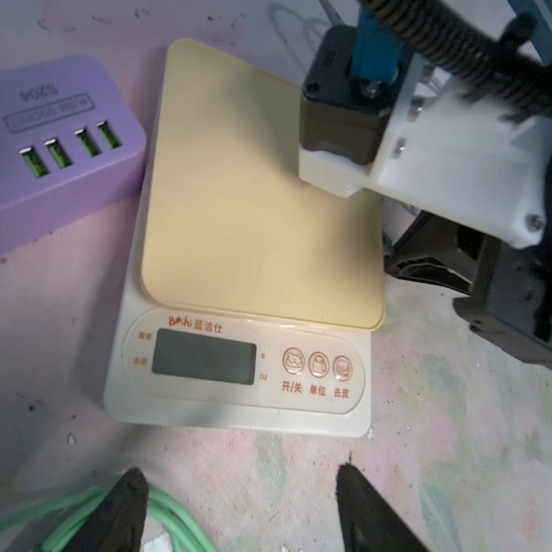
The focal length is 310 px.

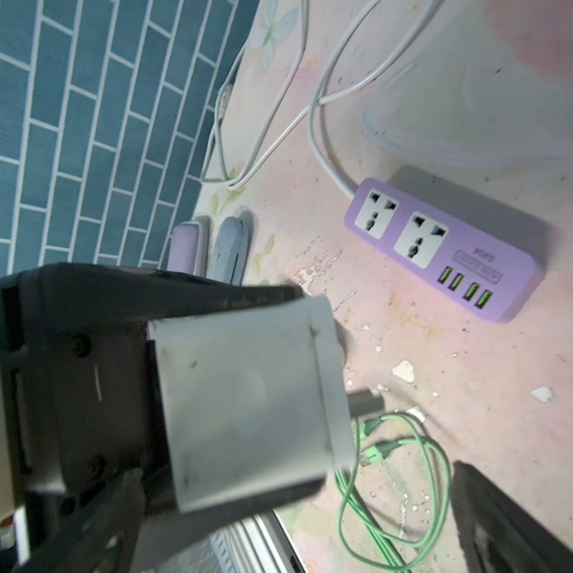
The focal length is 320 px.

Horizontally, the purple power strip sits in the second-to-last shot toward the left.
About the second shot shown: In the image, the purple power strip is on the right.
